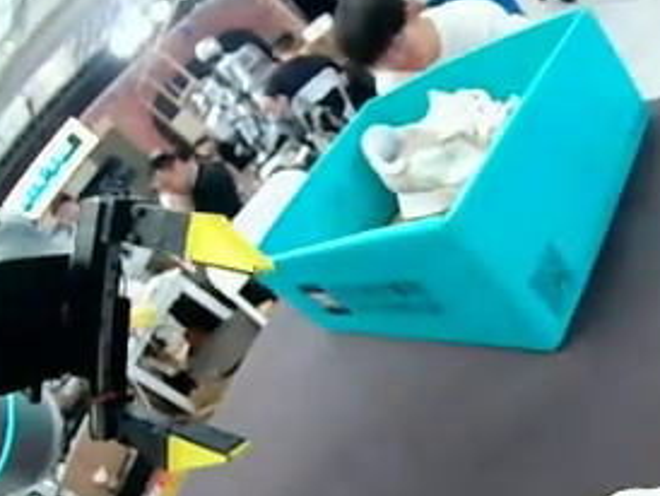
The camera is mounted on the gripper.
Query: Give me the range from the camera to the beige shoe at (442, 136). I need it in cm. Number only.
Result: 52
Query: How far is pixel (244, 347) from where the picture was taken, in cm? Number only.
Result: 219
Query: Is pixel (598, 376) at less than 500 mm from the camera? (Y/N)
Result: Y
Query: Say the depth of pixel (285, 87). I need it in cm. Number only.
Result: 421
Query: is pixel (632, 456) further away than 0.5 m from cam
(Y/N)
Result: N
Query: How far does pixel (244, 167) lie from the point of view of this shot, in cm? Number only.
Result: 515
